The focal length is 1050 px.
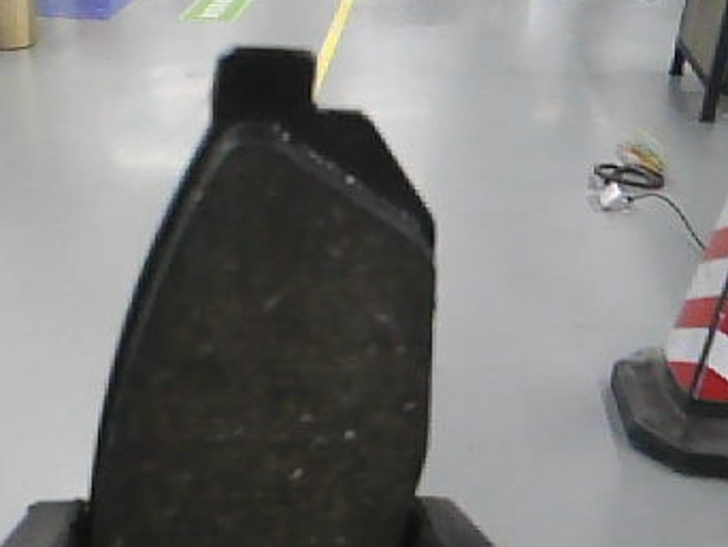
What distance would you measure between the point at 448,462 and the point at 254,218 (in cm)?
183.5

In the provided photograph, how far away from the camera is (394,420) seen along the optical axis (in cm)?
12.3

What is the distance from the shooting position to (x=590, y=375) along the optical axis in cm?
223.9

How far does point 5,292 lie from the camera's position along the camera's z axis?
2392 millimetres

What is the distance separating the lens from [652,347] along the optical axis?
225.9 cm

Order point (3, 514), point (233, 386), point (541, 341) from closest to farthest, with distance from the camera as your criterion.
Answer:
point (233, 386), point (3, 514), point (541, 341)

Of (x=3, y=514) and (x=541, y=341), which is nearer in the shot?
(x=3, y=514)

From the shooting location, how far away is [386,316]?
0.124 meters

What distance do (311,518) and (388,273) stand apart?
30 millimetres

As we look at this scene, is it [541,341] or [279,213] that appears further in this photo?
[541,341]

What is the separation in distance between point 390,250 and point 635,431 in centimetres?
196.0

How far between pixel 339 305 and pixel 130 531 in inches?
1.39

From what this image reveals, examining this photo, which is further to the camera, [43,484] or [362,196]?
[43,484]

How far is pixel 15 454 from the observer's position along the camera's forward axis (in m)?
1.830

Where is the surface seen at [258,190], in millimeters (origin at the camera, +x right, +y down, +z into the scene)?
(-12, -9, 118)

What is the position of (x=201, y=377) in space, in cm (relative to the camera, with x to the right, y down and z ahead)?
(-1.8, 1.2, 11.8)

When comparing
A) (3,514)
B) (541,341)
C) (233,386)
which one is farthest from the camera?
(541,341)

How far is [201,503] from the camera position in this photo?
0.117m

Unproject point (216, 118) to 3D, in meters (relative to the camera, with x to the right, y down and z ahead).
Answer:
(-0.018, -0.019, 0.126)

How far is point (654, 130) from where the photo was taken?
3.729 metres

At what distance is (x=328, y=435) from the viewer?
4.73 inches

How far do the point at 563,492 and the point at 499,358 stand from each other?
46.3 centimetres
